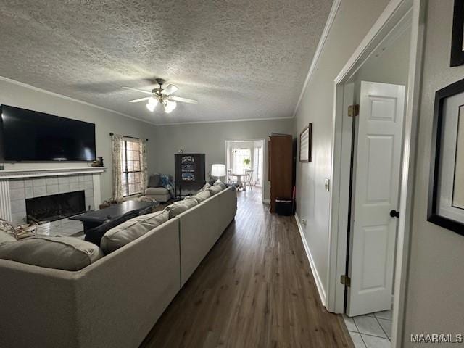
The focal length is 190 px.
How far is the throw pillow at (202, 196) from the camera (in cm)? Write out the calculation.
Edges: (194, 199), (209, 190)
True size: about 24.2 cm
Apparent size = sqrt((209 - 194)^2 + (199 - 190)^2) = 17 px
Distance = focal length * true size / apparent size = 190 * 24.2 / 17 = 270.5 cm
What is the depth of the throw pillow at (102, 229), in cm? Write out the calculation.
Edges: (94, 244), (138, 209)
True size: about 41.0 cm
Apparent size = sqrt((138 - 94)^2 + (244 - 209)^2) = 56 px
Distance = focal length * true size / apparent size = 190 * 41.0 / 56 = 139.1 cm
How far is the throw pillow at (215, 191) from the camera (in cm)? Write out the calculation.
Edges: (209, 192), (221, 186)
True size: about 23.3 cm
Apparent size = sqrt((221 - 209)^2 + (192 - 186)^2) = 13 px
Distance = focal length * true size / apparent size = 190 * 23.3 / 13 = 340.5 cm
